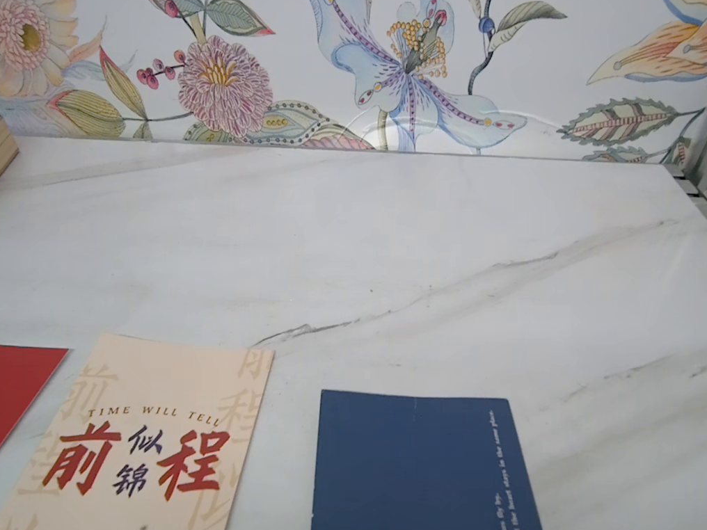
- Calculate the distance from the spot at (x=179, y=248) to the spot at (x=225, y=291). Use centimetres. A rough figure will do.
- 6 cm
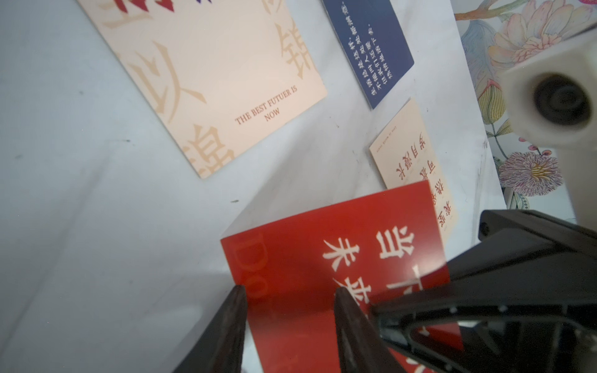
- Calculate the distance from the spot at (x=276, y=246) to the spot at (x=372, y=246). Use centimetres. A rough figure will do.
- 4 cm
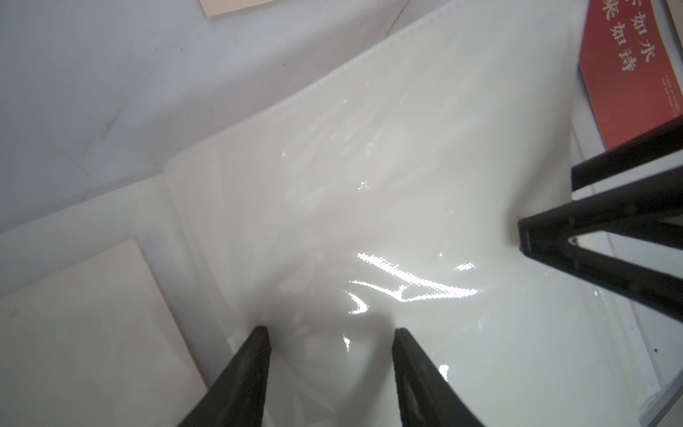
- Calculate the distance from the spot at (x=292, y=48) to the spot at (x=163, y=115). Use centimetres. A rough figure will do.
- 6 cm
